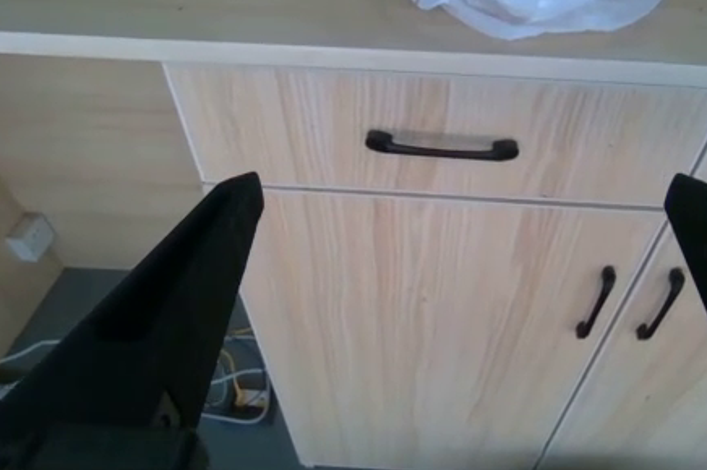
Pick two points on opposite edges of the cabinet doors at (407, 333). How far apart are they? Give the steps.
True span ≈ 42.5 cm
Opposite edges: (253, 324), (596, 346)
Apparent span = √((596 - 253)² + (346 - 324)²) = 344 px
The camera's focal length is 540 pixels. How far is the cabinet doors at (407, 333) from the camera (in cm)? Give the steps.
Distance = focal length · true span / apparent span = 540 · 42.5 / 344 = 66.7 cm
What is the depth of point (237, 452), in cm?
108.6
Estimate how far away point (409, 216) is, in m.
0.51
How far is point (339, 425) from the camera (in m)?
0.86
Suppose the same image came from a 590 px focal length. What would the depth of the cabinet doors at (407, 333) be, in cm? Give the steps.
Distance = focal length · true span / apparent span = 590 · 42.5 / 344 = 72.9 cm
